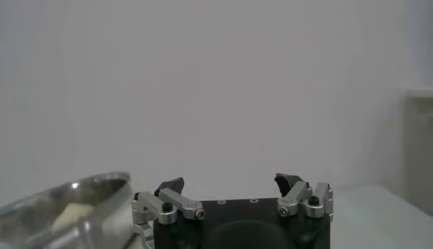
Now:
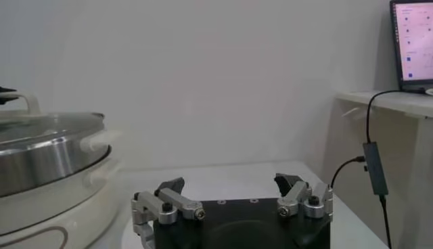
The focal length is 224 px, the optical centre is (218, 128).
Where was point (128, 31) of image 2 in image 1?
[145, 70]
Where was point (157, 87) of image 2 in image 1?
[186, 125]
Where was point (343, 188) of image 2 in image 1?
out of view
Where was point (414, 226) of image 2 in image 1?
out of view
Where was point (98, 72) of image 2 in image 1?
[119, 121]
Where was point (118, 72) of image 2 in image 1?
[140, 117]
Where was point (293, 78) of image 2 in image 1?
[344, 83]
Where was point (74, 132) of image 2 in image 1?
[93, 215]
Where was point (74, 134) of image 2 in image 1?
[94, 218]
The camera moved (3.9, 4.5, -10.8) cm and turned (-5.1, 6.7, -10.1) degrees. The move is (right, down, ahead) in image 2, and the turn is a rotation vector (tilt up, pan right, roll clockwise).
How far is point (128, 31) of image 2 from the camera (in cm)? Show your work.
Match in image 1: (145, 70)
Lens distortion: small
With the camera's turn undone = (145, 70) rotated by (5.1, -6.7, 10.1) degrees = (126, 30)
Parallax in x = 126 − 128 = -2 px, too small to triangulate
Depth ≈ 64.3 cm
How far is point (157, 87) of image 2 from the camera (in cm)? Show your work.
Match in image 1: (186, 125)
Lens distortion: small
With the camera's turn undone = (186, 125) rotated by (5.1, -6.7, 10.1) degrees = (161, 97)
Parallax in y = 97 − 87 = 10 px
Pixels from centre = 97 − 128 = -31 px
Depth = (focal length × move down − pixels from centre × move ahead) ÷ parallax = (224 × 4.5 − (-31) × (-10.8)) ÷ 10 = (1008 − 334.8) ÷ 10 = 673.2 ÷ 10 = 67.3 cm
